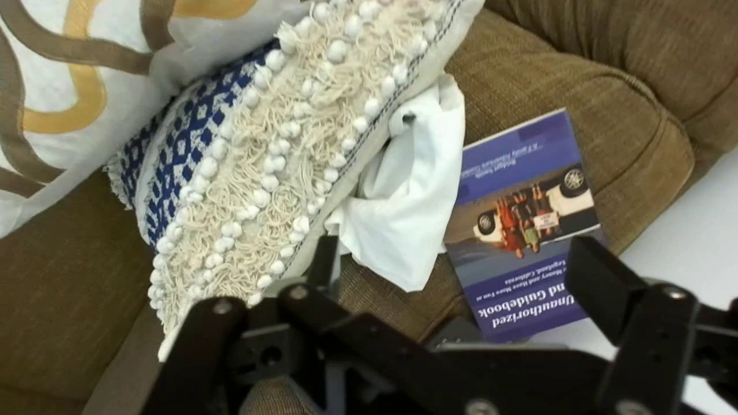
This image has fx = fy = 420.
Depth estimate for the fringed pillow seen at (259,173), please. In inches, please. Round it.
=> 15 inches
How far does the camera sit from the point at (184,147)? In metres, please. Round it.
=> 0.42 metres
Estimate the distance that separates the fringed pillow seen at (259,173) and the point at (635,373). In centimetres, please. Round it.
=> 34 centimetres
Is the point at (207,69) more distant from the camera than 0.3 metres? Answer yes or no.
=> yes
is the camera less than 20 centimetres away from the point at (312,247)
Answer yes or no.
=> no
